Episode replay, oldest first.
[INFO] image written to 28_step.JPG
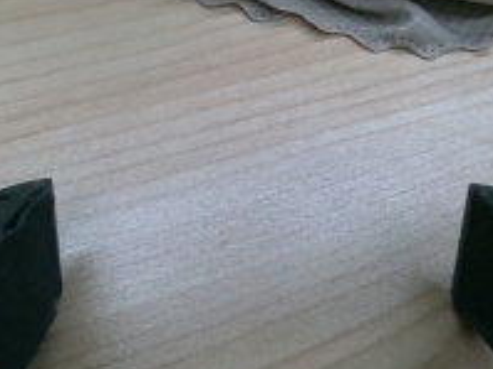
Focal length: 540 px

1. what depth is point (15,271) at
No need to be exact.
around 72 millimeters
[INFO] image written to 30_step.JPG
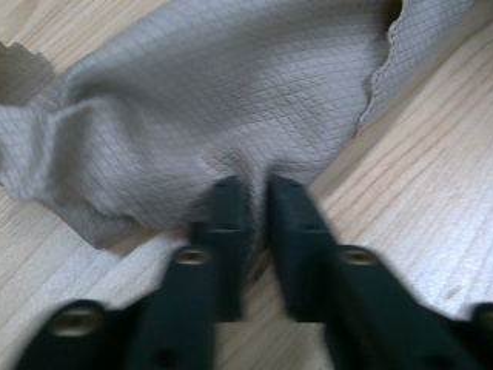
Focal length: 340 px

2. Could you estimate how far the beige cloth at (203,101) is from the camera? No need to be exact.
around 93 millimeters
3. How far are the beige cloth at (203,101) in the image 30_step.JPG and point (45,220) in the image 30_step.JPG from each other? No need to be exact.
around 77 millimeters
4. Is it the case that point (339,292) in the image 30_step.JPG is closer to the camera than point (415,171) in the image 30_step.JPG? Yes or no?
yes
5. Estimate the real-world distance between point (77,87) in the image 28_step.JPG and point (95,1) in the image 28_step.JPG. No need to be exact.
around 29 millimeters
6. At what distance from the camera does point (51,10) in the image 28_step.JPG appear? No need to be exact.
around 135 millimeters
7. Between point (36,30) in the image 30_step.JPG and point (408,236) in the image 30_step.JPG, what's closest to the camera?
point (408,236) in the image 30_step.JPG
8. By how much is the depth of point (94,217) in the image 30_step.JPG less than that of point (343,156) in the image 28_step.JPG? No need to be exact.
27 millimeters
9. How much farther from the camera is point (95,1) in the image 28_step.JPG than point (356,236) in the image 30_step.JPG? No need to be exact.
24 millimeters
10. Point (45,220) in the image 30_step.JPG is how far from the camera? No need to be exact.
around 118 millimeters
